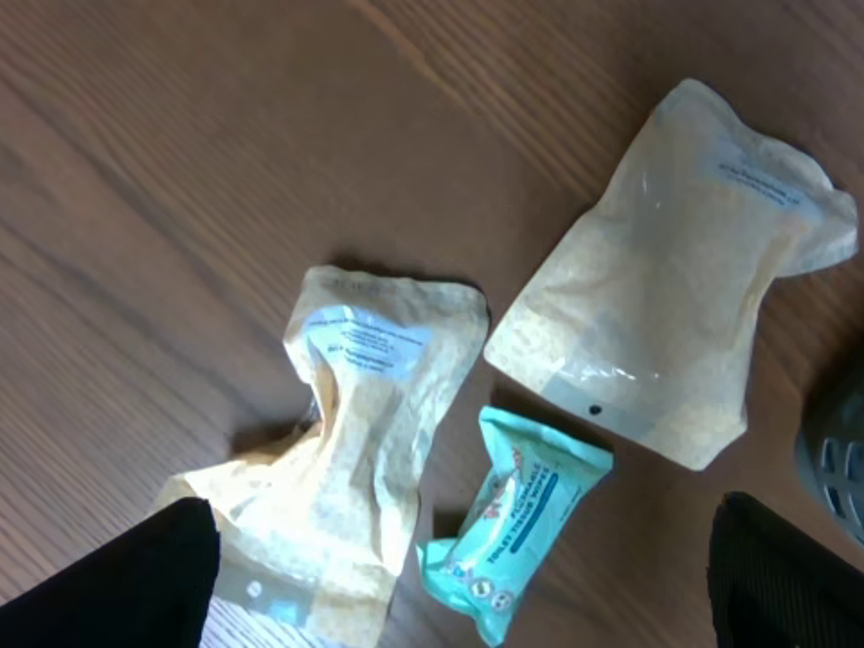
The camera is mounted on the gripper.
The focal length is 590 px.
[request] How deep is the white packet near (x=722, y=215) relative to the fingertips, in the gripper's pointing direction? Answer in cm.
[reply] 25.1
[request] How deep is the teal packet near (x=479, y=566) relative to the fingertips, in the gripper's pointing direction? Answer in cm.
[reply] 16.0
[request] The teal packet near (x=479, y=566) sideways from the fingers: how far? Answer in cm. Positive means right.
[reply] 2.8
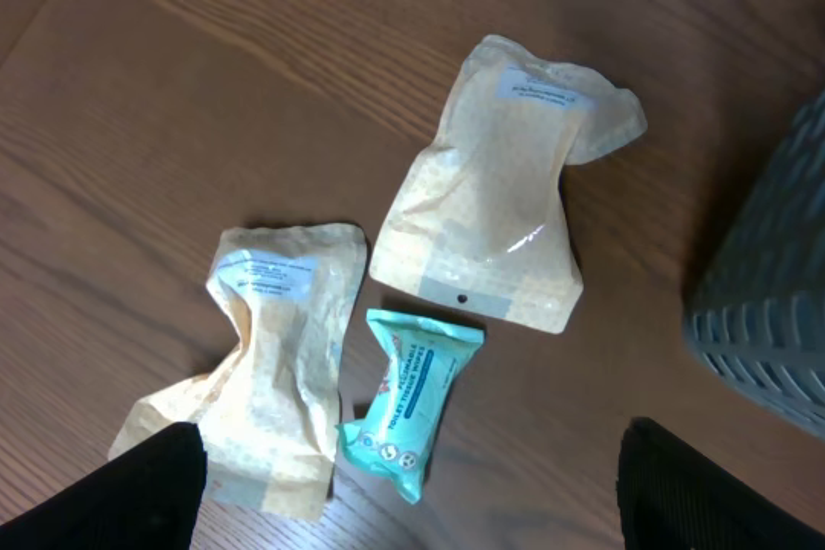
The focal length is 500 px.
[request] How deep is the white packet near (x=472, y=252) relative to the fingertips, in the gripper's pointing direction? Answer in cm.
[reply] 26.0
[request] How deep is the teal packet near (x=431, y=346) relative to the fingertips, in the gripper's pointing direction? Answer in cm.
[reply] 22.2
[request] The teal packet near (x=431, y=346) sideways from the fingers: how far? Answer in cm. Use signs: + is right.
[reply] 3.5
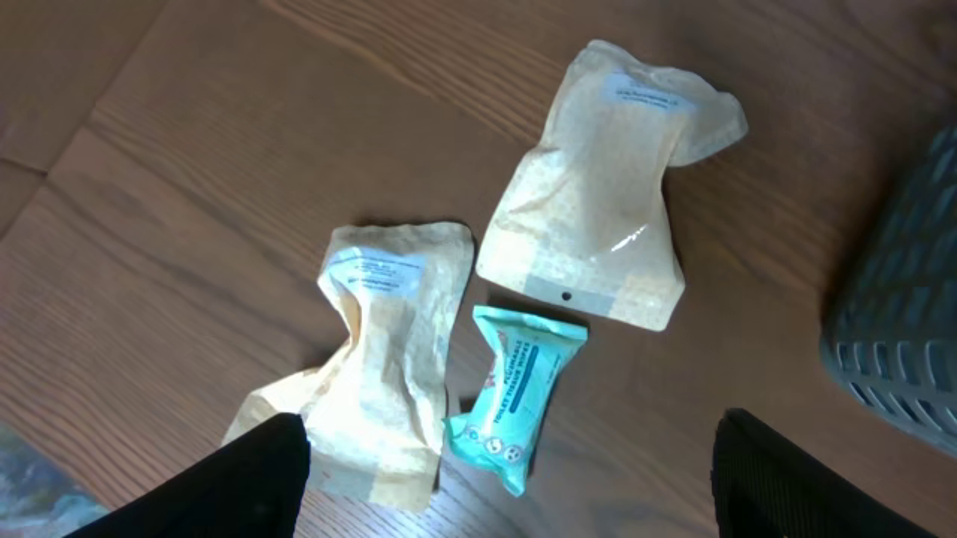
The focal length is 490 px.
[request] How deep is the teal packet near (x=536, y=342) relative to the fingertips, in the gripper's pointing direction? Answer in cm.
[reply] 22.1
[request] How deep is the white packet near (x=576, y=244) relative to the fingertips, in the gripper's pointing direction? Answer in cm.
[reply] 26.2
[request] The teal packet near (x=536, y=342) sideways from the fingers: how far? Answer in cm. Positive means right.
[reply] 3.9
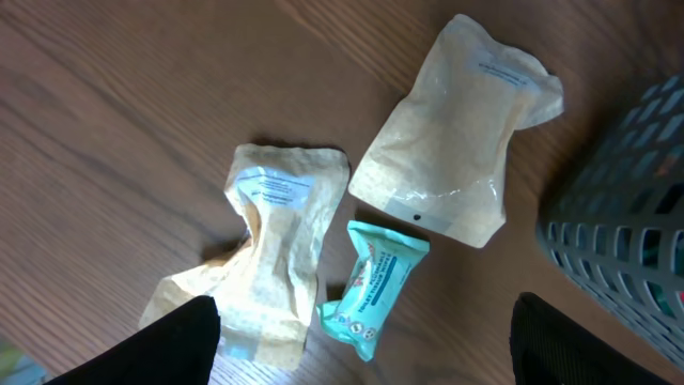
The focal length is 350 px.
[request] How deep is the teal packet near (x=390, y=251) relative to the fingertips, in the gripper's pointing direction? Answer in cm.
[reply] 19.9
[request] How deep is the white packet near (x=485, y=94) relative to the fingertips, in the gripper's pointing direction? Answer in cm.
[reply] 26.1
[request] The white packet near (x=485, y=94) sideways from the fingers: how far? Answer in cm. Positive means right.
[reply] 13.2
